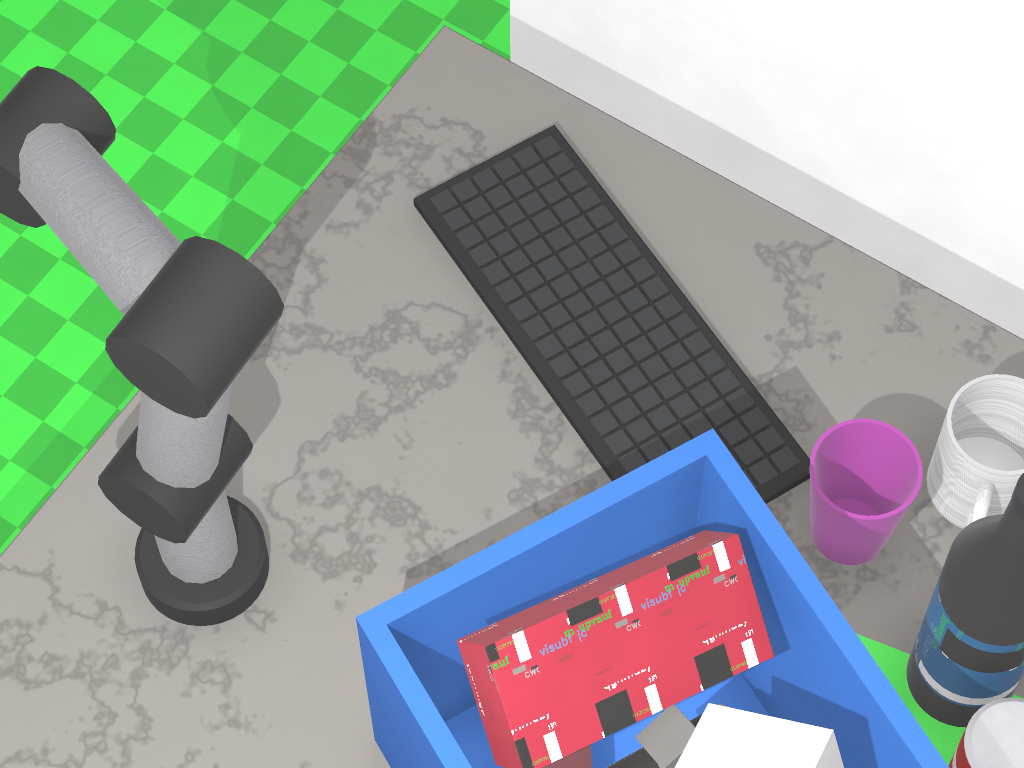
Does the keyboard seen at <602, 316> appear deeper in the image than the box seen at <615, 650>? (Y/N)
=> Y
In terms of distance to the camera, which is greater: the point at <582, 721> or the mug seen at <985, 439>?
=> the mug seen at <985, 439>
Not the pixel distance, the real one: how far is the point at <682, 0> from the mug seen at <985, 439>? Roughly is fine.
=> 0.4 meters
Depth of the point at <268, 674> from the viewer? Roughly is fine.
=> 1.7 meters
Could you estimate how far the point at <284, 760> is from the camera? Roughly is fine.
=> 1.7 meters
Tell me how far into the scene the cup seen at <860, 485> sits, measured from the camera. Roughly is fine.
=> 1.7 meters
Range to the point at <682, 0>? Roughly is fine.
=> 2.0 meters
Report the depth value at the point at <838, 99>. Roughly is fine.
=> 1.9 meters
